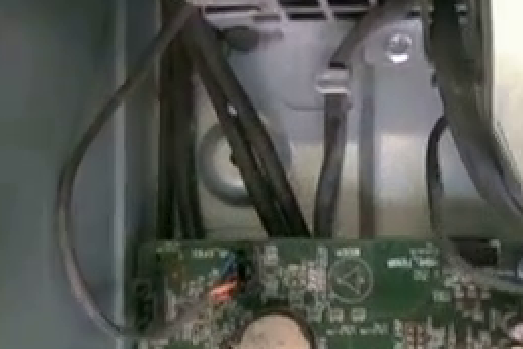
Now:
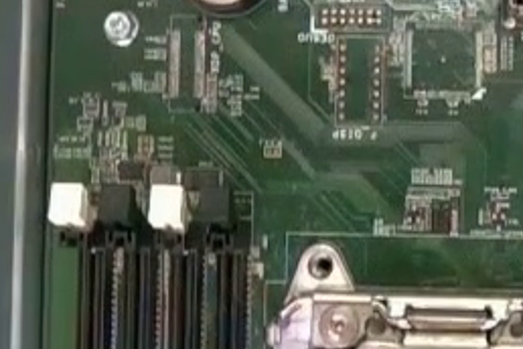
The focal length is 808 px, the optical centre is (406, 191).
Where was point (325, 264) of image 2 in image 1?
out of view
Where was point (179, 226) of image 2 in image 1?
out of view
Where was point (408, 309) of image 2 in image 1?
out of view
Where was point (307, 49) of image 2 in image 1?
out of view
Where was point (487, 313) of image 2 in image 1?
out of view
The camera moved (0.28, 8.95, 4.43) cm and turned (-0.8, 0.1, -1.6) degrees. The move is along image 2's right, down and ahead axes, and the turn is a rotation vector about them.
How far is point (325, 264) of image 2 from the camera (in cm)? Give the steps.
Same point in image 1: out of view, so can't triangulate
Estimated depth ≈ 17.7 cm
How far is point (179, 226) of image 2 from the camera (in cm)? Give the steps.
Same point in image 1: out of view, so can't triangulate
Estimated depth ≈ 16.1 cm
